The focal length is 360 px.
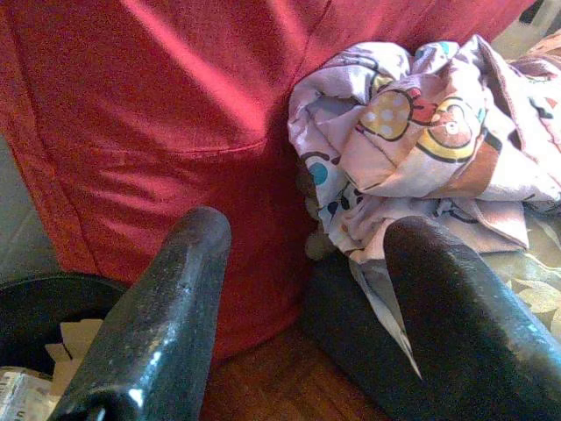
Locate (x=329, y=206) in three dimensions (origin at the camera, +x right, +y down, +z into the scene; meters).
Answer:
(0.046, -0.002, 0.334)

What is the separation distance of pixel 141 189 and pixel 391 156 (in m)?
0.19

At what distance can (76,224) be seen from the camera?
27.5 centimetres

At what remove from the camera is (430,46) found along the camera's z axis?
37.2 cm

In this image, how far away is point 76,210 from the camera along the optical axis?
265 millimetres

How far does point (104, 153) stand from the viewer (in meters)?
0.23

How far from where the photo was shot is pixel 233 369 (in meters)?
0.47

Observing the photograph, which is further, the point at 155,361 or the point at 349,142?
the point at 349,142

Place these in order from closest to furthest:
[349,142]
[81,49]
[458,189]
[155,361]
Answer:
1. [155,361]
2. [81,49]
3. [458,189]
4. [349,142]

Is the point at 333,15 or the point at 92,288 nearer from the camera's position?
the point at 333,15

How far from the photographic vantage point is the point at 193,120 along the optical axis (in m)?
0.25

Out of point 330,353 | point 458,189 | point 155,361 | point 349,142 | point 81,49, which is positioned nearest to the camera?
point 155,361

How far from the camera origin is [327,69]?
324mm

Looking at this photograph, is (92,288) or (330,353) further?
(330,353)

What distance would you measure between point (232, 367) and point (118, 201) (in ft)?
1.00

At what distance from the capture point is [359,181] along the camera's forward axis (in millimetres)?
273

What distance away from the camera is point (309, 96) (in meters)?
0.33

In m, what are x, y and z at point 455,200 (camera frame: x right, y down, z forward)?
(0.139, -0.007, 0.278)

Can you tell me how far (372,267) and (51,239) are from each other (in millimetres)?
291

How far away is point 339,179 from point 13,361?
1.209 ft

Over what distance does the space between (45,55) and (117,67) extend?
3.4 centimetres

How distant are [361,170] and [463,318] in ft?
0.73

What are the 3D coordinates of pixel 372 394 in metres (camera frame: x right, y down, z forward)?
(0.114, 0.227, 0.430)
